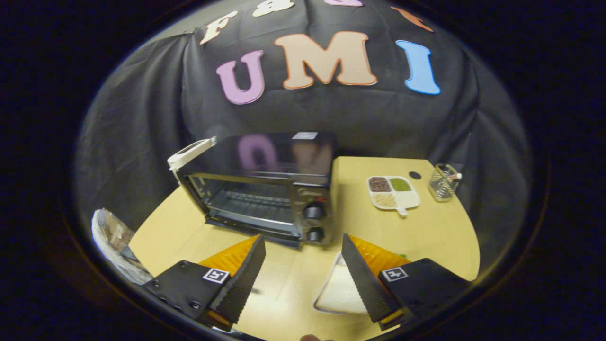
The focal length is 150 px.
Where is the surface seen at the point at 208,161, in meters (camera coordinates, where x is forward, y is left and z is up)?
(0.285, 0.211, 0.037)

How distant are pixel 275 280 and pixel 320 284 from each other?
0.284 feet

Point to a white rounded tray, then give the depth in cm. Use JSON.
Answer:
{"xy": [338, 289], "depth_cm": 20.3}

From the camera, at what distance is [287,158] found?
254mm

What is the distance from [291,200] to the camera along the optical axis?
0.22m

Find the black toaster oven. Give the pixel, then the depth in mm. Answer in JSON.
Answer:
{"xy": [265, 189], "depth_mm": 395}

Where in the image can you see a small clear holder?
(444, 182)

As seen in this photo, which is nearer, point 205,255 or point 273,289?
point 273,289

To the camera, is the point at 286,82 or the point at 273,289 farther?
the point at 286,82

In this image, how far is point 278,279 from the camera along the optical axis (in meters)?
0.23

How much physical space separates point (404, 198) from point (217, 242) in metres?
0.51

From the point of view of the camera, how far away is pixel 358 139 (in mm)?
620

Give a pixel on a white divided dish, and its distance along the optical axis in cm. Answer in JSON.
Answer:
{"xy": [393, 192], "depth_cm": 39.3}

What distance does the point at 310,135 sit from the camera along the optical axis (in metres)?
0.34

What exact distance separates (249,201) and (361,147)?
519mm

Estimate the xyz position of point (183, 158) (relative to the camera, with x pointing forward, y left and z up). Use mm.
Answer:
(459, 476, 79)

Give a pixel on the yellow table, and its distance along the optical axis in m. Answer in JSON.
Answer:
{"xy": [426, 237], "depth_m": 0.257}

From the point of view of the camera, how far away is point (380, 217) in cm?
33.8

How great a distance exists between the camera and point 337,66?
0.43m

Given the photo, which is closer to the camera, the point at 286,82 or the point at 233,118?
the point at 286,82

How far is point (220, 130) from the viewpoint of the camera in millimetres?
762

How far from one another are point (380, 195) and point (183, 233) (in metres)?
0.60
